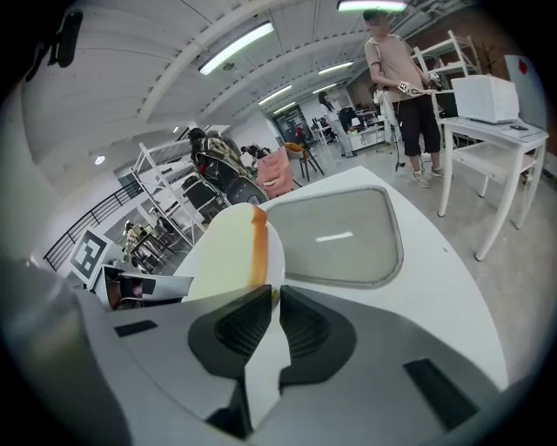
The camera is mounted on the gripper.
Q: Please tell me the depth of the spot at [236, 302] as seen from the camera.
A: 3.0 in
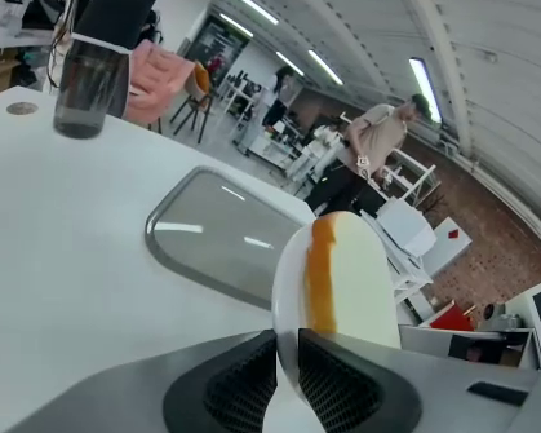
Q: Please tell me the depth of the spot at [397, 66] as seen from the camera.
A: 102.0 in
